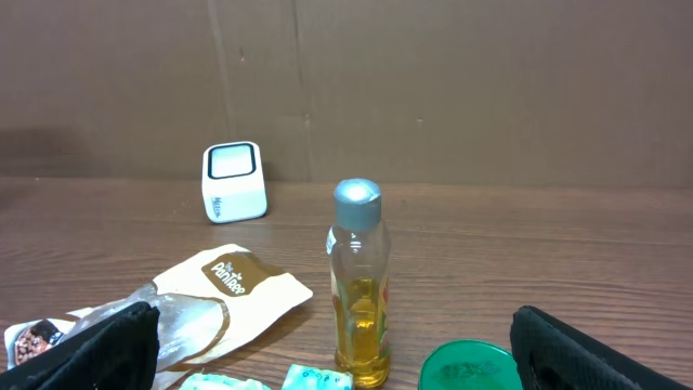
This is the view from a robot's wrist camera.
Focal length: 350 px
Q1. How far is it from the spot at pixel <650, 223> over to the spot at pixel <552, 29> in cm? Reply in plain English.
A1. I'd say 29.3cm.

Q2. How much distance separates the camera from the spot at pixel <650, 223> in cm? Reply in plain English.
A2. About 46.4cm.

Q3. What's the range from the camera to the spot at pixel <552, 29> in cm? Reply in plain English.
A3. Its depth is about 48.3cm.

Q4. Looking at this photo, what's the depth of the spot at pixel <356, 261> in cm? Reply in plain English.
A4. 23.0cm from the camera.

Q5. How much distance lies between the spot at pixel <351, 167> and the spot at pixel <485, 78>, point to point in cm? Reply in plain English.
A5. About 25.5cm apart.

Q6. quick check: the spot at pixel <351, 167> or the spot at pixel <485, 78> closer to cam? Reply in plain English.
A6. Pretty sure it's the spot at pixel <485, 78>.

Q7. What depth does the camera see the spot at pixel <444, 330> at in cm? Reply in plain English.
A7. Looks like 32.3cm.

